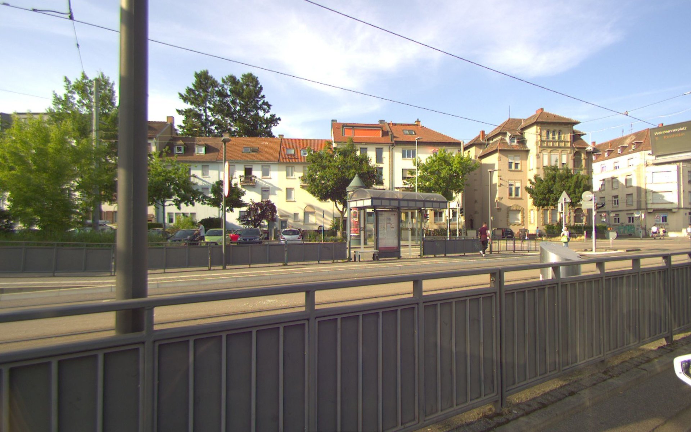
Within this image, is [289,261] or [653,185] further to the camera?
[653,185]

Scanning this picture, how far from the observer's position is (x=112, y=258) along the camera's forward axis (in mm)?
11175

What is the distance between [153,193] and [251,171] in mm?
24053

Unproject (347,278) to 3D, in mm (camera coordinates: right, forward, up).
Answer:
(-9, 10453, -1690)

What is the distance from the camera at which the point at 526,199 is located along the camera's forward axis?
51.6 meters

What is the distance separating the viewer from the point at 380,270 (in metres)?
12.1

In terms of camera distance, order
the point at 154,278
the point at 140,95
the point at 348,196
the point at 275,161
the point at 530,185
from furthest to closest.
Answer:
the point at 275,161, the point at 530,185, the point at 348,196, the point at 154,278, the point at 140,95

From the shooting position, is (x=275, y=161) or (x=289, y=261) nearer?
(x=289, y=261)

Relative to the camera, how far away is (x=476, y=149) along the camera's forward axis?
185 feet

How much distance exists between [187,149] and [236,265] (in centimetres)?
4075

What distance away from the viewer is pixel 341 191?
38079mm

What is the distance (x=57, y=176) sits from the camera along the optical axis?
19.1 meters

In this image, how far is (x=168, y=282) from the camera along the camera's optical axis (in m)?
9.33

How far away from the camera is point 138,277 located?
9.54m

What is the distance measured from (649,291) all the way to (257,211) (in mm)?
39797

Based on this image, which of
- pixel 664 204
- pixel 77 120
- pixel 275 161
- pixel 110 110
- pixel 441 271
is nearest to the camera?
pixel 110 110

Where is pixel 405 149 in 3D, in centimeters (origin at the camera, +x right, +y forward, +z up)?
(844, 5258, 978)

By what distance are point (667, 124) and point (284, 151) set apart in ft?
148

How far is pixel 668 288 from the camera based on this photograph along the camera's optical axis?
3.95 m

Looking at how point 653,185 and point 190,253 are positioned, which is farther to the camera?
point 653,185

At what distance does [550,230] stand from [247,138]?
4309cm

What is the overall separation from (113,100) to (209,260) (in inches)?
478

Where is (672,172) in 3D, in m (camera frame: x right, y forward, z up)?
(54.74, 59.77, 7.38)
